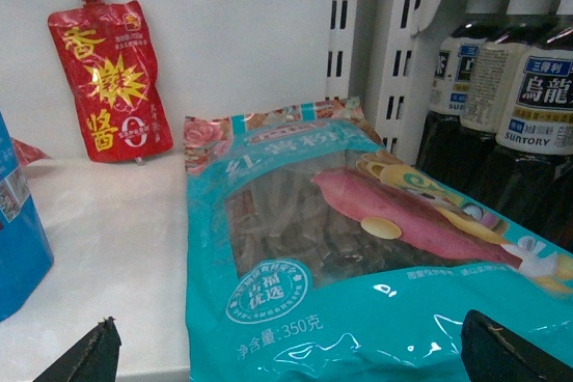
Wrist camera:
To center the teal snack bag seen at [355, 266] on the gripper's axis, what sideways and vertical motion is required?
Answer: Right by 1.6 in, then down by 1.5 in
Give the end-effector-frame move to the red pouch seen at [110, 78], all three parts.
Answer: Left by 5.8 in, then up by 0.1 in, then forward by 14.7 in
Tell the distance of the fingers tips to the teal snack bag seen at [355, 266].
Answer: About 4.3 in
